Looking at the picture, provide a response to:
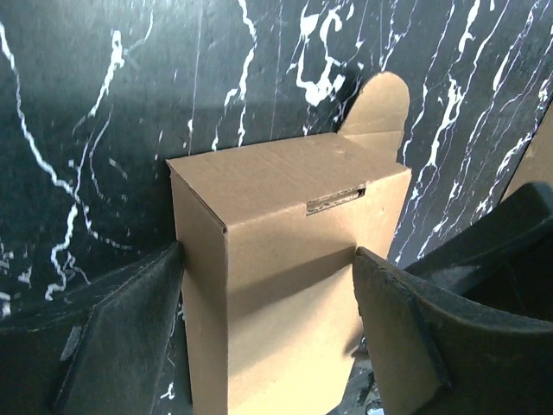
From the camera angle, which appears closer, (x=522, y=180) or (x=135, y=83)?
(x=135, y=83)

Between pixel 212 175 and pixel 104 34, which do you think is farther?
pixel 212 175

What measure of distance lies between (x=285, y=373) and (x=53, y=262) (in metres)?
0.115

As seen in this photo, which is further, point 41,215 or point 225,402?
point 225,402

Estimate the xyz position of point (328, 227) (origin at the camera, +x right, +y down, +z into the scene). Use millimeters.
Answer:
(22, 7, 128)

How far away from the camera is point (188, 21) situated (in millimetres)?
115

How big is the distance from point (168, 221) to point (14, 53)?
79 millimetres

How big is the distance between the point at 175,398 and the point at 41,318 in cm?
17.6

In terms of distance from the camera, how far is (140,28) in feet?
0.355

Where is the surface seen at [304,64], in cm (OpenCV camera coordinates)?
(1.5, -6.5, 15.1)

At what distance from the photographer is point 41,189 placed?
114 mm

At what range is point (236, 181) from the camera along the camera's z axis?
12.3cm

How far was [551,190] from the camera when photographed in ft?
0.510

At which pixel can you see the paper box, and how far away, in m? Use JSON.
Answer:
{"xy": [284, 224], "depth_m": 0.114}

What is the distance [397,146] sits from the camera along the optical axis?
216 millimetres

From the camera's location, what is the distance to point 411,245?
12.14 inches

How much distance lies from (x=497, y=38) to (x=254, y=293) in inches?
9.62

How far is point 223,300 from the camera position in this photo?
0.117m
